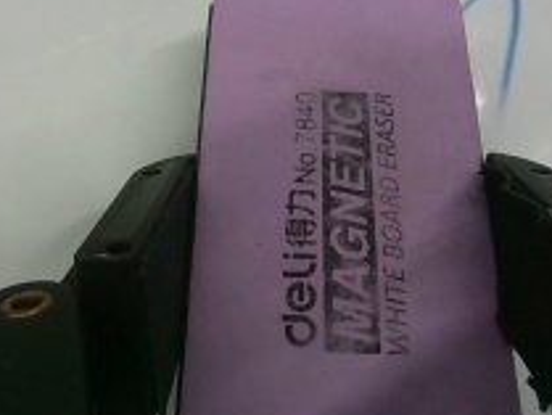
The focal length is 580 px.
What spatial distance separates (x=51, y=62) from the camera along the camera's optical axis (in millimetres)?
145

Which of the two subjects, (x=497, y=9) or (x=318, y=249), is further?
(x=497, y=9)

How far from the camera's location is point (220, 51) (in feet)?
0.320

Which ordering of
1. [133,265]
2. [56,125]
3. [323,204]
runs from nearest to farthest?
[133,265] → [323,204] → [56,125]

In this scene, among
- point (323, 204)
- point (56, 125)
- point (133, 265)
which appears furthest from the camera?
point (56, 125)

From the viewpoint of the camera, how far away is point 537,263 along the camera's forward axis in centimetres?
7.6

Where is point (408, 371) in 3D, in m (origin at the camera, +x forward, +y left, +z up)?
(0.079, -0.018, -0.022)

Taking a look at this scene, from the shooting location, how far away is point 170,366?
79 mm

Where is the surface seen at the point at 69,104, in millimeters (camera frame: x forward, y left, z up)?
(140, 50, 25)

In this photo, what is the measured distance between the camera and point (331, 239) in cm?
8.5

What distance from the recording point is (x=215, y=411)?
0.252 ft

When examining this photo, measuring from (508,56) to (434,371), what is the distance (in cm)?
9.7

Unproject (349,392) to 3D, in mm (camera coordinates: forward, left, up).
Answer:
(78, -10, -25)

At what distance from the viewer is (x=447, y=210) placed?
8.8cm

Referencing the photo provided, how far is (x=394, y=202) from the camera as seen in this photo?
88 millimetres

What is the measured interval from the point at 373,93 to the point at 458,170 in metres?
0.019

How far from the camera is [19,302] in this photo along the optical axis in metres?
0.067

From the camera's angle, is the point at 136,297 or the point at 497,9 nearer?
the point at 136,297

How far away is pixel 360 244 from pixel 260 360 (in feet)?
0.073

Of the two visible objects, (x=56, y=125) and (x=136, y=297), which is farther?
(x=56, y=125)

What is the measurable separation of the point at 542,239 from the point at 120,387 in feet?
0.189

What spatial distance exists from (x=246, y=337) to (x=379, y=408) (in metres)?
0.020

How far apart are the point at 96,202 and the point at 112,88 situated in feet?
0.099
